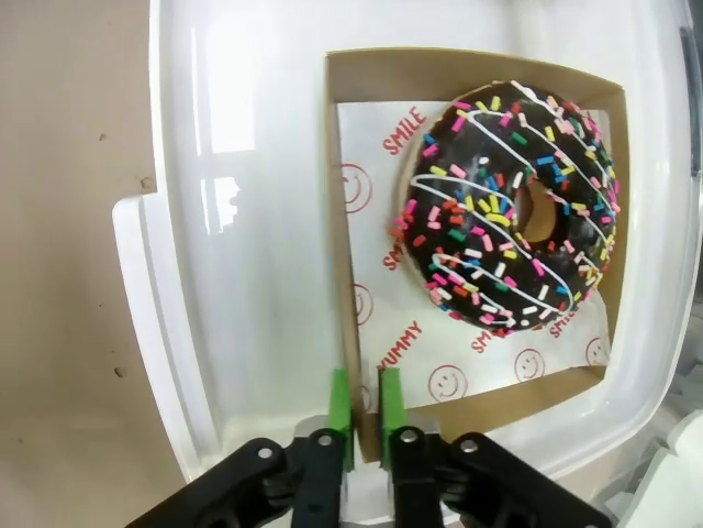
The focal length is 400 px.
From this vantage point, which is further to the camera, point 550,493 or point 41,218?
point 41,218

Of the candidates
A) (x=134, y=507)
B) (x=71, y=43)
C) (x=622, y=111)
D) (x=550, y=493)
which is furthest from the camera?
(x=134, y=507)

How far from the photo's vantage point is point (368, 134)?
14.0 centimetres

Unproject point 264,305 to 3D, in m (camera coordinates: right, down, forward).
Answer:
(-0.032, 0.011, 0.155)

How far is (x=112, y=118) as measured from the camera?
4.83 inches

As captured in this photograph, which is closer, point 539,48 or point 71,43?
point 71,43

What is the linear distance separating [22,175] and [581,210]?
0.222 m

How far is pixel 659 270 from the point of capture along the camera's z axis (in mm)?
173

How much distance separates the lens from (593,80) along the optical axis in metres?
0.122

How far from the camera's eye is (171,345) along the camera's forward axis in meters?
0.143

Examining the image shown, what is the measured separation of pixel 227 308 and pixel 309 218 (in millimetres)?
47

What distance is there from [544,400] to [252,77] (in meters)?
0.179

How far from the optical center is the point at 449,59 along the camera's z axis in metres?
0.113

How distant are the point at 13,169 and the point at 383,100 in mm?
154

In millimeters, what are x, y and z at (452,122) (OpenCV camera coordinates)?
(35, -51, 122)

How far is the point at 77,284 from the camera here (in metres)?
0.138

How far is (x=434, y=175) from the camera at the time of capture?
0.126 metres
